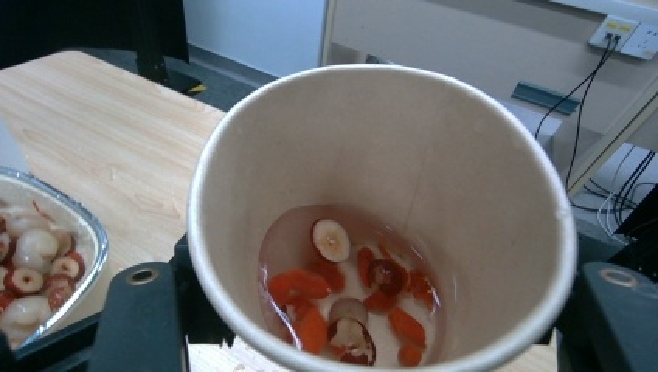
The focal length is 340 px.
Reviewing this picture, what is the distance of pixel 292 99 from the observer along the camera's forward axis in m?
0.10

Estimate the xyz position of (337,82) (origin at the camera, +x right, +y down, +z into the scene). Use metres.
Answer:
(0.003, -0.033, 0.108)

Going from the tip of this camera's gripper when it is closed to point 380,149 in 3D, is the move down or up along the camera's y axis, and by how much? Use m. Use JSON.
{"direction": "up", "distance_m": 0.021}

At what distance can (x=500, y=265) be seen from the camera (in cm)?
8.9

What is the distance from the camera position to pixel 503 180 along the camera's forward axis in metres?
0.09

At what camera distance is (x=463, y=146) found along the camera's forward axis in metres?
0.10

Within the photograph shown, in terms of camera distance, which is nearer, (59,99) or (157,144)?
(157,144)

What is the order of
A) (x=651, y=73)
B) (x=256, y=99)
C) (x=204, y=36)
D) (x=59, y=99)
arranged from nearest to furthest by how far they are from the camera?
(x=256, y=99)
(x=59, y=99)
(x=651, y=73)
(x=204, y=36)

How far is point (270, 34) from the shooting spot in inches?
60.91

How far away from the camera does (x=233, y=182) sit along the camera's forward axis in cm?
9.1

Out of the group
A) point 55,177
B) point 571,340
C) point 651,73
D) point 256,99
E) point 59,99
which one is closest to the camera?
point 571,340

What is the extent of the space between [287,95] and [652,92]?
141.8cm

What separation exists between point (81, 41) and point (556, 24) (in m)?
1.80

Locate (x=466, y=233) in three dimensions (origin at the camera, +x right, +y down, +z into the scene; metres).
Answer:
(0.046, 0.016, 0.111)

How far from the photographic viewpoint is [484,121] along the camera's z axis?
9.1 centimetres

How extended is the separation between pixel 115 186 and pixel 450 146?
1.258 feet

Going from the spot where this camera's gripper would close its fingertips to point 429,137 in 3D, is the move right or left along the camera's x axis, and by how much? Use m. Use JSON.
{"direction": "right", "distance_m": 0.025}

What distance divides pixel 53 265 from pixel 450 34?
1354mm

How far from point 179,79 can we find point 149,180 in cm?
145.7

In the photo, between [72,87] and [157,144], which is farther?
[72,87]

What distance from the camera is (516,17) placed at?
1.11 metres

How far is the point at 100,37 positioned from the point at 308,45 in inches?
34.69

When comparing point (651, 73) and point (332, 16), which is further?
point (332, 16)

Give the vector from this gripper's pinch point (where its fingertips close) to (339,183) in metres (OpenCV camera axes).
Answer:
(-0.004, -0.007, 0.036)

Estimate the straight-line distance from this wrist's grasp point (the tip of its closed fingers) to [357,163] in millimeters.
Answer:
31

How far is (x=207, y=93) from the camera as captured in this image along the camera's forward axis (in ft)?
5.33

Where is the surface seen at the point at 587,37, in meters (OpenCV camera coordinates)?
(0.823, -0.470, 1.062)
